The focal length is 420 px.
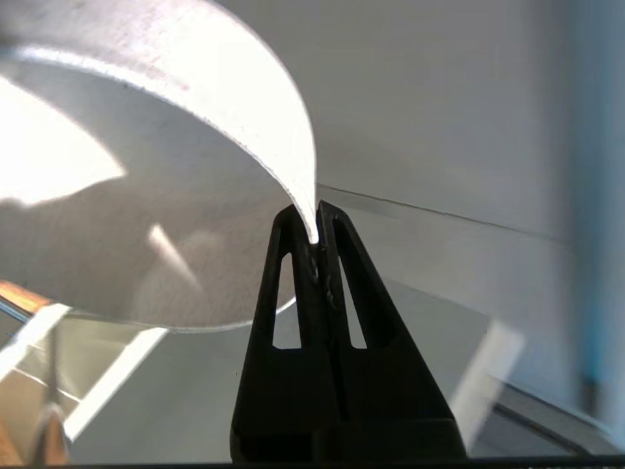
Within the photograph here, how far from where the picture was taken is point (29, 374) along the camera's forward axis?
287mm

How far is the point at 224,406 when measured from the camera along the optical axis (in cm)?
32.1

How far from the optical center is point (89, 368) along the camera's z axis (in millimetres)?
289

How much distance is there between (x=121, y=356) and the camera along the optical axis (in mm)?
293

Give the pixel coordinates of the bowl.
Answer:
(90, 196)
